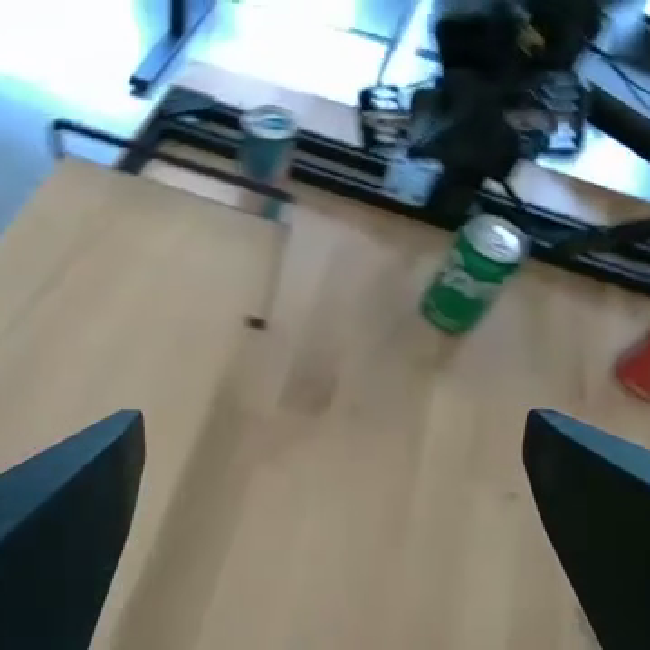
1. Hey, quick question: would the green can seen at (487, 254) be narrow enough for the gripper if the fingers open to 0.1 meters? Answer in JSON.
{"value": true}
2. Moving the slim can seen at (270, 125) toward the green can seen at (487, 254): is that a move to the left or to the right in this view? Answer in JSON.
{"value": "right"}
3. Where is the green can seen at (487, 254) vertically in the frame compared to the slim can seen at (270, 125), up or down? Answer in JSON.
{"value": "down"}
